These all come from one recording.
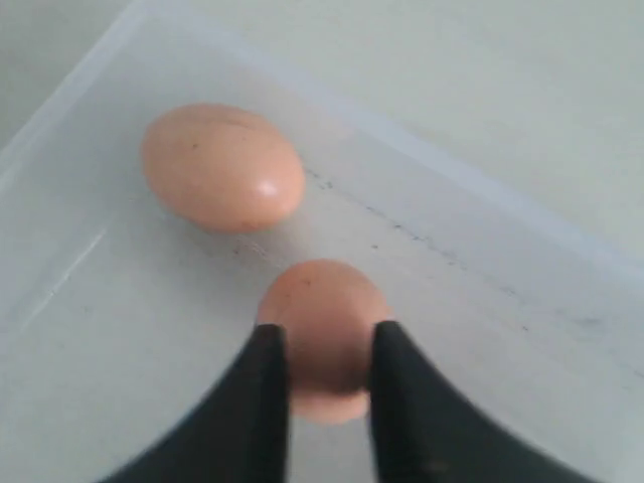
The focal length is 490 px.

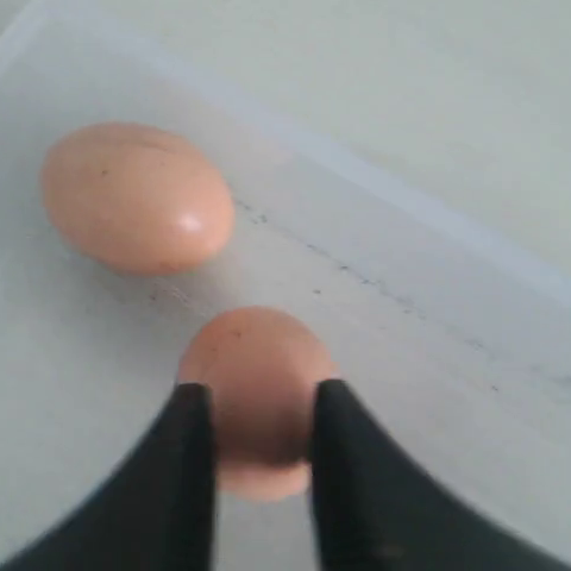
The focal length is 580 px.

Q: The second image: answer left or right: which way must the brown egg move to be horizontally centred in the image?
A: right
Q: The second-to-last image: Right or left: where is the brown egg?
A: left
